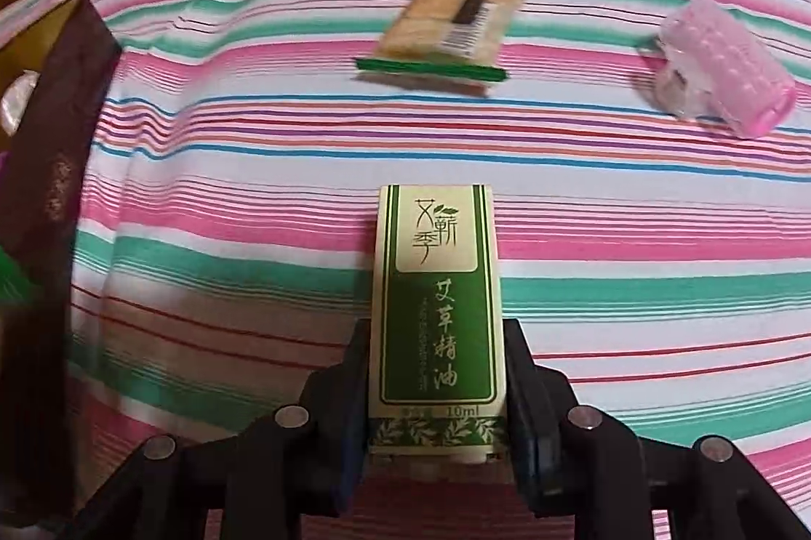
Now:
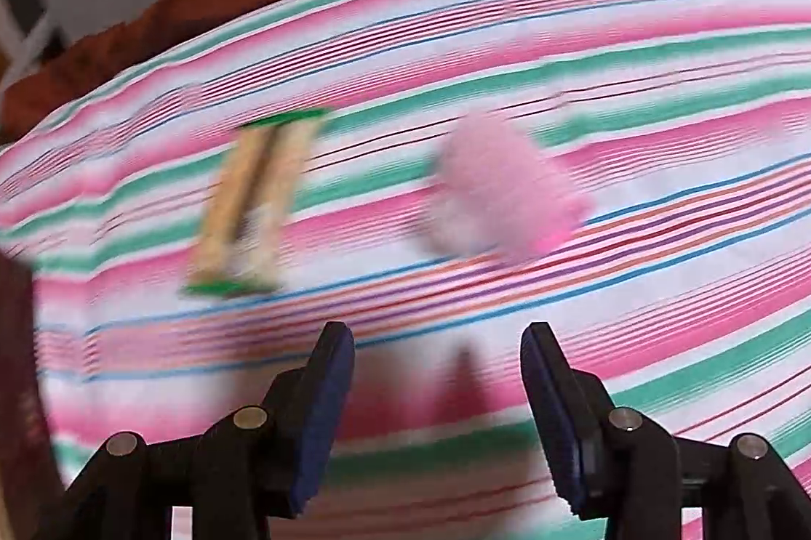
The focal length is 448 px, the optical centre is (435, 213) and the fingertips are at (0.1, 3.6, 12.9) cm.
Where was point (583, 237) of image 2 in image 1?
[777, 138]
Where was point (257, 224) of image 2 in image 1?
[488, 16]
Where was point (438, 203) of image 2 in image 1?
[656, 69]
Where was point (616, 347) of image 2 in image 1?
[803, 232]
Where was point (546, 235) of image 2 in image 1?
[757, 122]
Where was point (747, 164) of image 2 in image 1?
out of view
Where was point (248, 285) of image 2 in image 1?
[460, 71]
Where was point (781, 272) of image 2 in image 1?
out of view
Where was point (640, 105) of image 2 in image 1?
[804, 64]
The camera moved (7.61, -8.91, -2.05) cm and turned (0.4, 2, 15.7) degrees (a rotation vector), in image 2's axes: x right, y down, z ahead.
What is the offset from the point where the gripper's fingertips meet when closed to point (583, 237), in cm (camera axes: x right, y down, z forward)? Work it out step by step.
Same point in image 1: (777, 138)
Lens distortion: too large to triangulate
Depth ≈ 19.4 cm
Right of the camera ≈ 6.7 cm
Down from the camera ≈ 1.1 cm
From the fingertips = (right, down, depth) - fingertips = (6.7, 1.1, 19.4) - (0.1, 3.6, 12.9) = (6.6, -2.5, 6.5) cm
Between the fingers? no
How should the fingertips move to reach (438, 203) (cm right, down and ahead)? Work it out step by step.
Same point in image 1: (656, 69)
Lens distortion: too large to triangulate
Depth ≈ 19.7 cm
Right of the camera = (x - centre x) * depth / focal length = (438 - 435) * 19.7 / 448 = 0.1 cm
Down from the camera = (y - centre y) * depth / focal length = (203 - 213) * 19.7 / 448 = -0.4 cm
From the fingertips = (right, down, depth) - fingertips = (0.1, -0.4, 19.7) - (0.1, 3.6, 12.9) = (0.0, -4.0, 6.8) cm
Between the fingers? no
